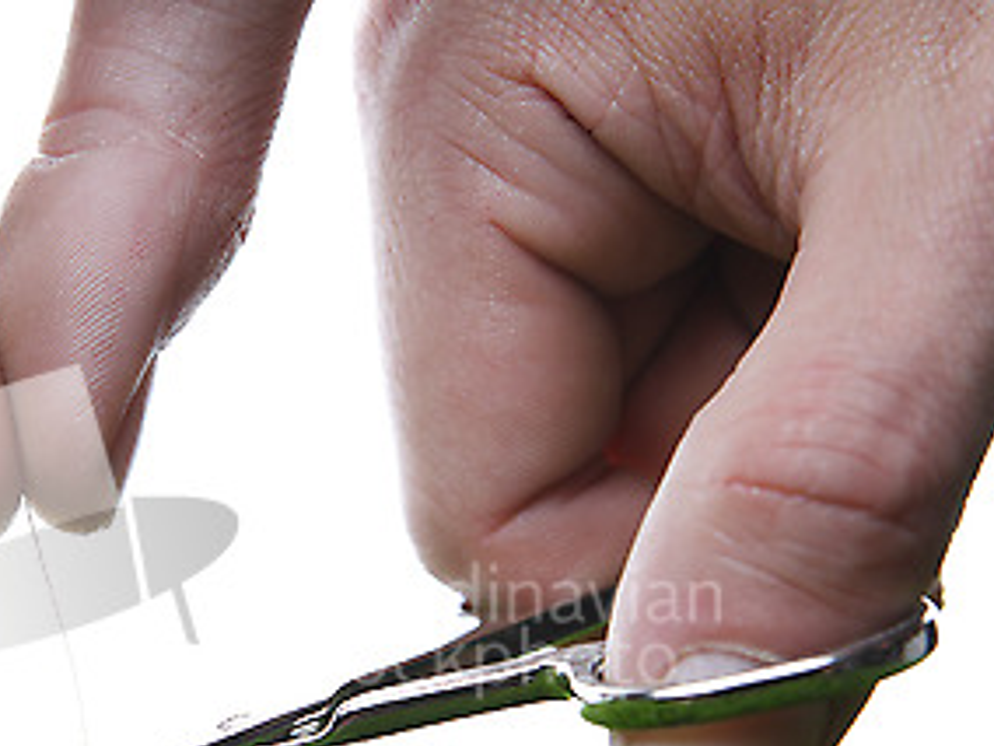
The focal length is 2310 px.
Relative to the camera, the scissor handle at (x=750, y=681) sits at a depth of 18.7 centimeters.
